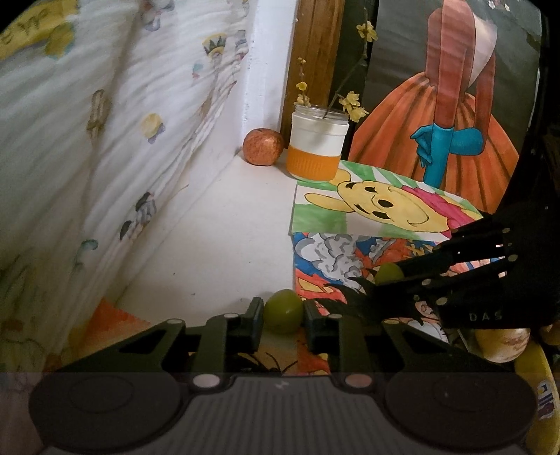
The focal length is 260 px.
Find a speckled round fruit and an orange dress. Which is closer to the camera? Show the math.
Speckled round fruit: at (282, 315), depth ≈ 15.3 cm
Orange dress: at (436, 97), depth ≈ 54.0 cm
Comparison: 15.3 < 54.0
Closer to the camera: speckled round fruit
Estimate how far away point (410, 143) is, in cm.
63.1
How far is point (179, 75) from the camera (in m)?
0.14
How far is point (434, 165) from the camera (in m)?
0.65
